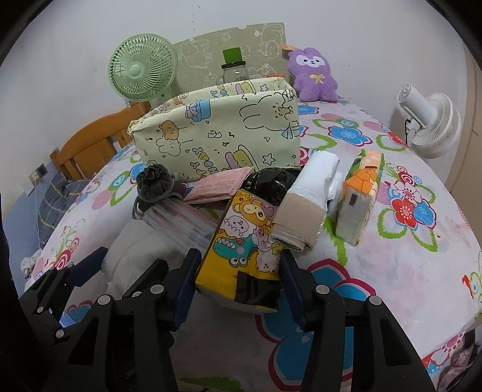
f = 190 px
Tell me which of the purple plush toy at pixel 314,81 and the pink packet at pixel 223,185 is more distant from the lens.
I think the purple plush toy.
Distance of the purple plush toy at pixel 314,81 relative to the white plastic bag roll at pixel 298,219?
About 498mm, straight-line.
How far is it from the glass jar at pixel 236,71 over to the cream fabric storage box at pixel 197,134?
Estimated: 386mm.
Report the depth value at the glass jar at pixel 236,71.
I'd say 424mm.
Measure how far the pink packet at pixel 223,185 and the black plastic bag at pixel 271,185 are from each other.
45mm
